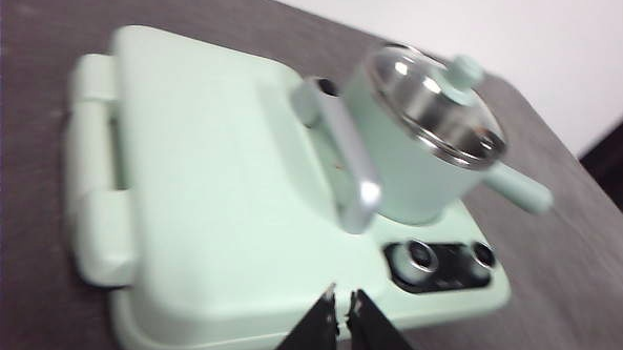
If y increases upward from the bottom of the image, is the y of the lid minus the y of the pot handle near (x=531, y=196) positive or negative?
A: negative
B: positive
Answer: B
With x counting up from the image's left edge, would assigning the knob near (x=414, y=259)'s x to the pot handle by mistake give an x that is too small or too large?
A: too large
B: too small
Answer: B
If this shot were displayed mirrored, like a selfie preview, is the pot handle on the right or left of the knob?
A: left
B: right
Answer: A
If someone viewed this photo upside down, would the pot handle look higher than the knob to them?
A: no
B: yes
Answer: A
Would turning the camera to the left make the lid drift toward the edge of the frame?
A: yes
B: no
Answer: A
